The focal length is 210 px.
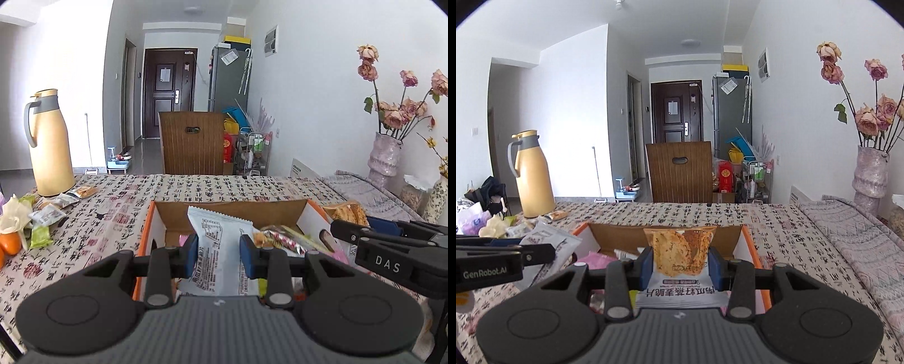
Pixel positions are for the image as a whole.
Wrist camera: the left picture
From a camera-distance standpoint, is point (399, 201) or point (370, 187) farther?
point (370, 187)

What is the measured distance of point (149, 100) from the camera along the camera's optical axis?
4.23m

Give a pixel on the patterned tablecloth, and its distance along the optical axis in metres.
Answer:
[92, 233], 0.369 metres

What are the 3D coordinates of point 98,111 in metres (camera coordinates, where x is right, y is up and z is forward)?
(-1.548, 0.967, 2.223)

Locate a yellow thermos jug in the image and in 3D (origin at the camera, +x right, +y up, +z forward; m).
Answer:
(49, 143), at (-0.475, 0.123, 0.430)

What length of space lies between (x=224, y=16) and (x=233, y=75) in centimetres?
166.0

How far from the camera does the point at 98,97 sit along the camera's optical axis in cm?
215.2

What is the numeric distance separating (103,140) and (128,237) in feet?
8.30

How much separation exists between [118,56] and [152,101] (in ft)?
6.04

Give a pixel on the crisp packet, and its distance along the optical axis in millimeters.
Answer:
(349, 212), 186 millimeters

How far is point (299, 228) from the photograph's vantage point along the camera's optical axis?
441 mm

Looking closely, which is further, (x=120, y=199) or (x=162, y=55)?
(x=162, y=55)

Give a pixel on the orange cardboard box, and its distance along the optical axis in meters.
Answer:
(146,233), 0.285 meters

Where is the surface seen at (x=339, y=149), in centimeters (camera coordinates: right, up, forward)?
(70.6, 22.9, 108.4)

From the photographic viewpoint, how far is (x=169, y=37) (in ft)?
11.87

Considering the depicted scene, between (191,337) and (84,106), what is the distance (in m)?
2.93

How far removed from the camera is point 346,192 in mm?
624

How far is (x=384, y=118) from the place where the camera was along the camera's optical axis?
1.675 feet

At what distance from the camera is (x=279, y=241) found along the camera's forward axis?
34.7 centimetres

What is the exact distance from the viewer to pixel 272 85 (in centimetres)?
199.4

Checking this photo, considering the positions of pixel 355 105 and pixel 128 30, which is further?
pixel 128 30

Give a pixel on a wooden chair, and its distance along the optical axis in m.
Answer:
[193, 142], 1.184 m

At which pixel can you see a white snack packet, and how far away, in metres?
[221,249], 0.146 metres
